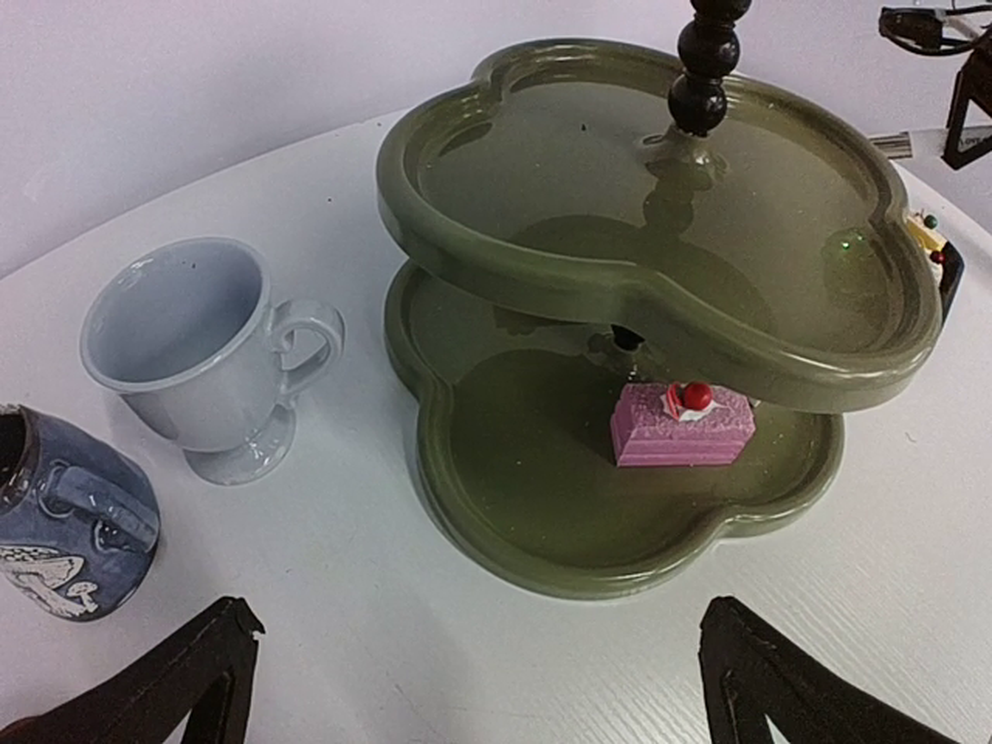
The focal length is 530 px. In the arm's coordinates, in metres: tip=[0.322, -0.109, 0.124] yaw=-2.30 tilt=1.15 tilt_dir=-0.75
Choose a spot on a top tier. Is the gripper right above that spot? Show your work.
Top tier: at (580, 143)
Where the gripper would land: (469, 690)
Offset right in the image ≈ 0.041 m
Offset up in the image ≈ 0.187 m
Image right, in the arm's axes = (cos(yaw), sin(yaw)) = (cos(-2.30), sin(-2.30)) = (-0.666, -0.746)
Image up, in the arm's axes = (-sin(yaw), cos(yaw)) = (0.746, -0.666)
Move = offset right · image right + offset up · image up = 0.041 · (-0.666, -0.746) + 0.187 · (0.746, -0.666) = (0.112, -0.155) m
Goal = tip + move = (0.322, -0.109) + (0.112, -0.155) = (0.434, -0.264) m
Length of the move = √(0.112² + (-0.155)²) = 0.191 m
Lined up (within 0.02 m)? 0.191 ≥ 0.02, so no
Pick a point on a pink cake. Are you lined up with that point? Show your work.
Pink cake: at (653, 437)
Where the gripper would land: (469, 690)
Offset right in the image ≈ 0.083 m
Offset up in the image ≈ 0.107 m
Image right, in the arm's axes = (cos(yaw), sin(yaw)) = (cos(-2.30), sin(-2.30)) = (-0.666, -0.746)
Image up, in the arm's axes = (-sin(yaw), cos(yaw)) = (0.746, -0.666)
Move = offset right · image right + offset up · image up = 0.083 · (-0.666, -0.746) + 0.107 · (0.746, -0.666) = (0.025, -0.133) m
Goal = tip + move = (0.322, -0.109) + (0.025, -0.133) = (0.347, -0.242) m
Length of the move = √(0.025² + (-0.133)²) = 0.135 m
Lined up (within 0.02 m)? 0.135 ≥ 0.02, so no
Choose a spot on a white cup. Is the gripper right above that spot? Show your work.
White cup: at (188, 337)
Where the gripper would land: (469, 690)
Offset right in the image ≈ -0.142 m
Offset up in the image ≈ 0.140 m
Image right, in the arm's axes = (cos(yaw), sin(yaw)) = (cos(-2.30), sin(-2.30)) = (-0.666, -0.746)
Image up, in the arm's axes = (-sin(yaw), cos(yaw)) = (0.746, -0.666)
Move = offset right · image right + offset up · image up = -0.142 · (-0.666, -0.746) + 0.140 · (0.746, -0.666) = (0.199, 0.013) m
Goal = tip + move = (0.322, -0.109) + (0.199, 0.013) = (0.521, -0.096) m
Length of the move = √(0.199² + 0.013²) = 0.199 m
Lined up (within 0.02 m)? 0.199 ≥ 0.02, so no
